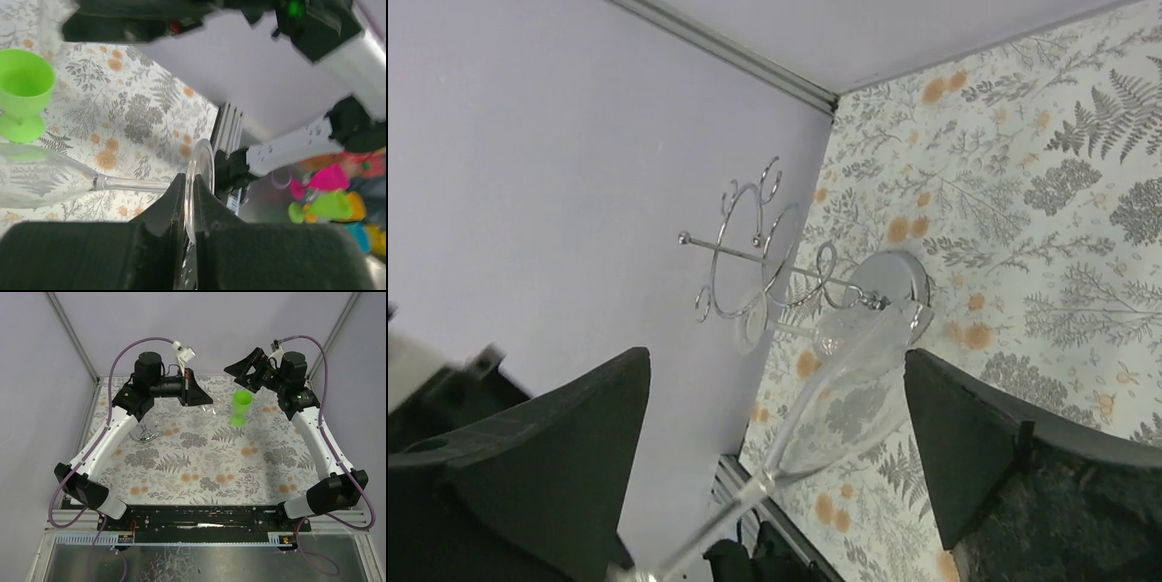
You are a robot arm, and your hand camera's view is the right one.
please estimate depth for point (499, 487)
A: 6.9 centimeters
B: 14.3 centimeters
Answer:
A
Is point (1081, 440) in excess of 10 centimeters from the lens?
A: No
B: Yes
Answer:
A
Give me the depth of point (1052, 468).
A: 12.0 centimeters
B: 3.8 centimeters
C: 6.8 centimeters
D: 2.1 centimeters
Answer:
C
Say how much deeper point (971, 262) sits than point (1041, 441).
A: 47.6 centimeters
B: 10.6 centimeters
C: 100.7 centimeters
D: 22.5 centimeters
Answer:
A
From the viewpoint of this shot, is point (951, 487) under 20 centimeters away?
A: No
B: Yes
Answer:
B
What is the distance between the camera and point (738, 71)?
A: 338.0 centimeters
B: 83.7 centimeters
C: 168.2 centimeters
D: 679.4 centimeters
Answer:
B
